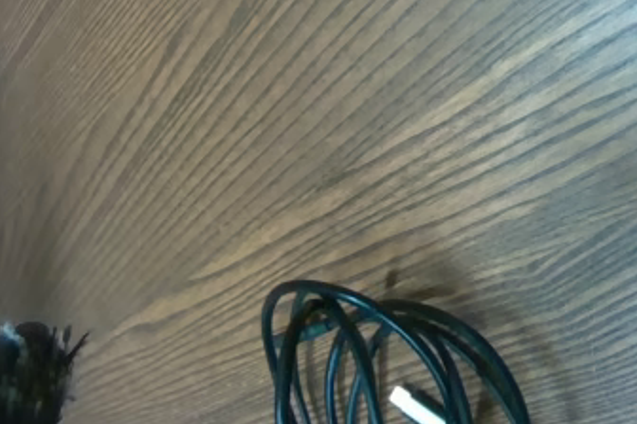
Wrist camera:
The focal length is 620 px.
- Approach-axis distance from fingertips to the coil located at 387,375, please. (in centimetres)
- Roughly 14.2 cm.
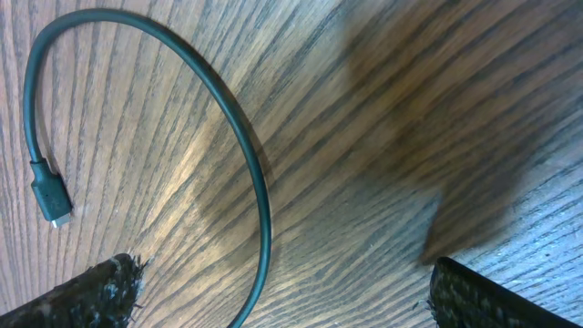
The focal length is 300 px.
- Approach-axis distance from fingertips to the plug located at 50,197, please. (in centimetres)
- Roughly 6.0 cm.
